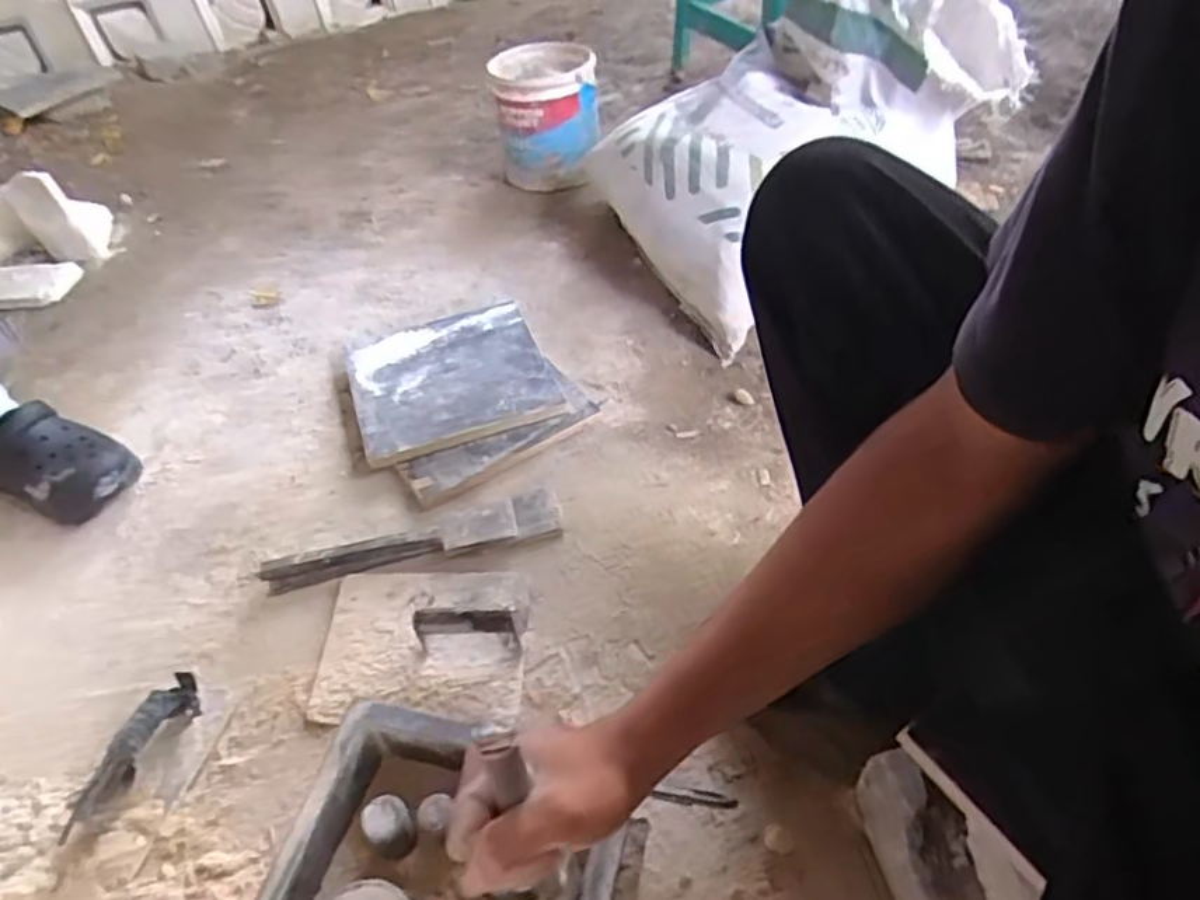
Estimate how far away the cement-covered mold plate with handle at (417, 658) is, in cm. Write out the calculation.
Edges: (322, 649), (523, 648)
True span ≈ 20.0 cm
Span in the image = √((523 − 322)² + (649 − 648)²) = 201 px
Focal length ≈ 820 px
Depth = focal length × true span ÷ span in the image = 820 × 20.0 ÷ 201 = 81.6 cm
